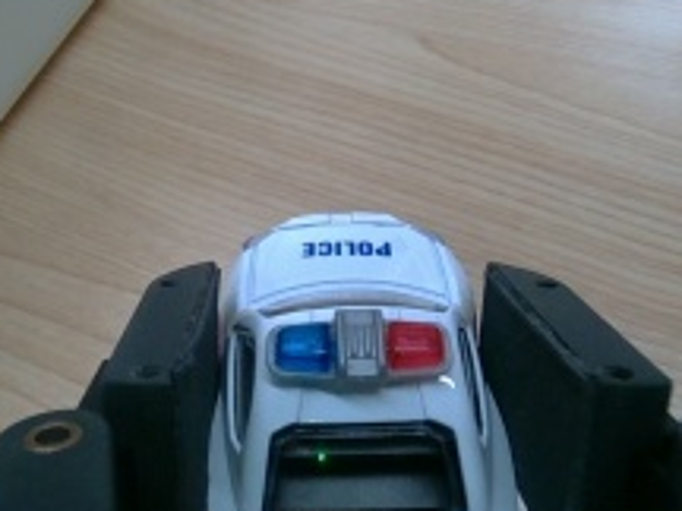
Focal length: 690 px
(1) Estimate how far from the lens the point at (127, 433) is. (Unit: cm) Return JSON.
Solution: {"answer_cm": 6.8}
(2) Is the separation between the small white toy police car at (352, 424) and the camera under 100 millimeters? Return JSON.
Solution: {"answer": true}
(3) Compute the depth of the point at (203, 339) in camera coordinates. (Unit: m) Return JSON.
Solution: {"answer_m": 0.081}
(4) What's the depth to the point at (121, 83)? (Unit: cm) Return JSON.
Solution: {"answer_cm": 19.2}
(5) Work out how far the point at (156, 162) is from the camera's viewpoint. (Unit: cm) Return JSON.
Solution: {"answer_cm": 17.6}
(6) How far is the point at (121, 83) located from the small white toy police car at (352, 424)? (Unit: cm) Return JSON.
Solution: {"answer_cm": 14.8}
